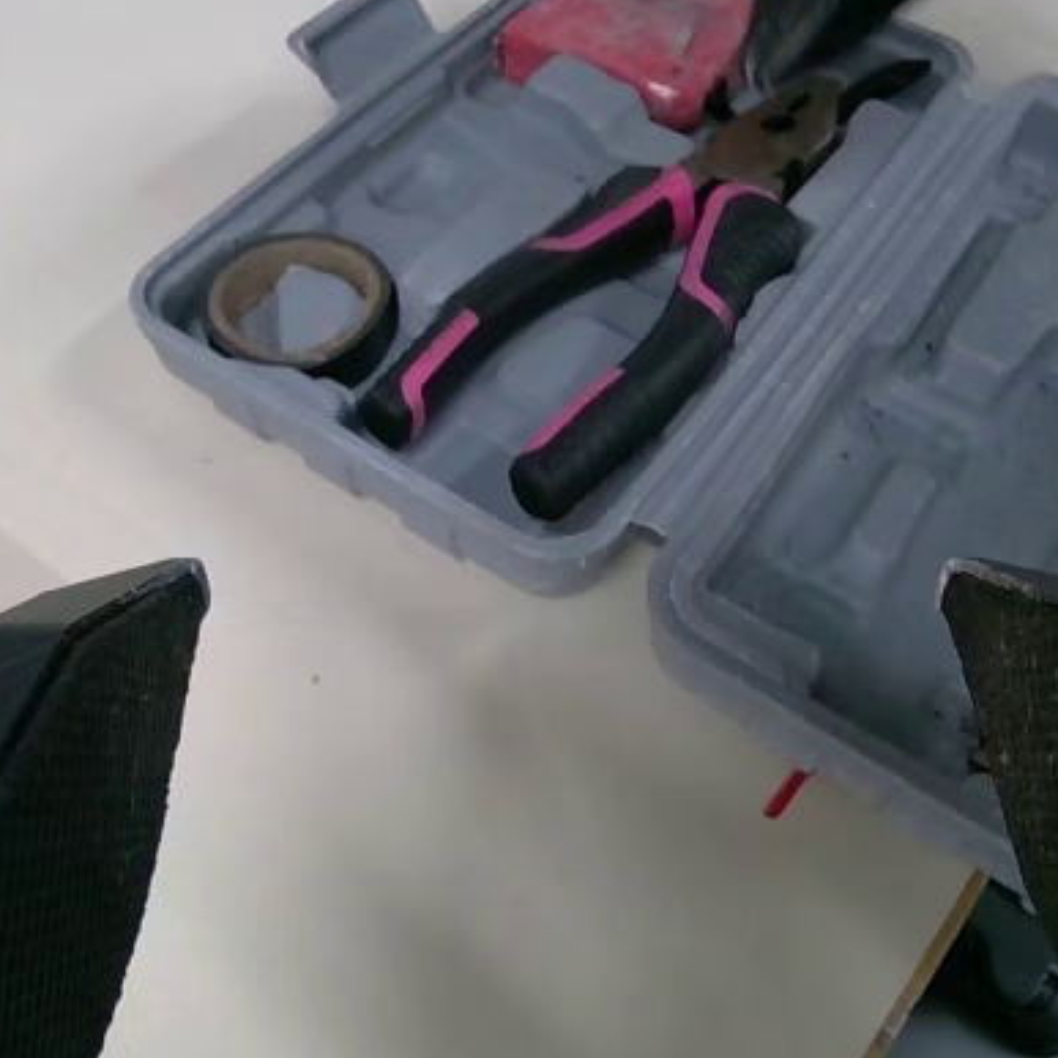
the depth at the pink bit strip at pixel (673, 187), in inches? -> 9.7 in
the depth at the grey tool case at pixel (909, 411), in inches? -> 8.6 in
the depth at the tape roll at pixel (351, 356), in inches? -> 9.0 in
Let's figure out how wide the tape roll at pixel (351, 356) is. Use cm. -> 4.2 cm
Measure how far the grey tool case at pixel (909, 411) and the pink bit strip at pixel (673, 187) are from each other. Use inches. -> 3.0 in
